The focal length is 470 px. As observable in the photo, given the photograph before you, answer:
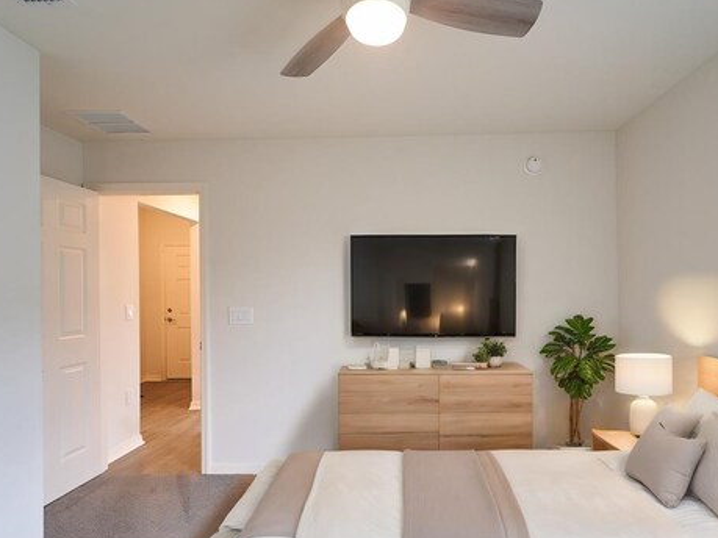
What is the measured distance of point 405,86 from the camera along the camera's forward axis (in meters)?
2.92

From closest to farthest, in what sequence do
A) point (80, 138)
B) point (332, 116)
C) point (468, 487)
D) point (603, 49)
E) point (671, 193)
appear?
point (468, 487)
point (603, 49)
point (671, 193)
point (332, 116)
point (80, 138)

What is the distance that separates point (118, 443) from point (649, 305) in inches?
175

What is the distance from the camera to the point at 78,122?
368cm

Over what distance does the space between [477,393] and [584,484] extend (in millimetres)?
1334

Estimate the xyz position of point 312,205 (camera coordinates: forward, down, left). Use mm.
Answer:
(3938, -507, 363)

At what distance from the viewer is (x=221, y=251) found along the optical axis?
400 cm

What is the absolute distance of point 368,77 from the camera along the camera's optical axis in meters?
2.81

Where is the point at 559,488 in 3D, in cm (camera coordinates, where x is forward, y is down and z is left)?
(195, 96, -87)

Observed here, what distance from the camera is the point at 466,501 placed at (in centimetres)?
186

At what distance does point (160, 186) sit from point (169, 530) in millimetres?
2560

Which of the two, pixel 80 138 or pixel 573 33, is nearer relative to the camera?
pixel 573 33

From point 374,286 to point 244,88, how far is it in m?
1.65

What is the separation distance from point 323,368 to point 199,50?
7.79 ft

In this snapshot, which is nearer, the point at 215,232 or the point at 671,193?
the point at 671,193

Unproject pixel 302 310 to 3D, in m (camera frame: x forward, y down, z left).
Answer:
(3.91, 0.35, 0.44)

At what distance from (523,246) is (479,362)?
3.27ft

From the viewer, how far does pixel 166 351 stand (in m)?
7.95

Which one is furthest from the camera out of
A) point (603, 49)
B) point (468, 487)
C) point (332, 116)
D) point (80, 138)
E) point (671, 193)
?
point (80, 138)

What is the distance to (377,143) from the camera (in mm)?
3893

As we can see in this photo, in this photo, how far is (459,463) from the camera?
231 centimetres

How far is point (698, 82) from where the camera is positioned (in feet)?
8.39

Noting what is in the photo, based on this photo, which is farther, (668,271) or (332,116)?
(332,116)
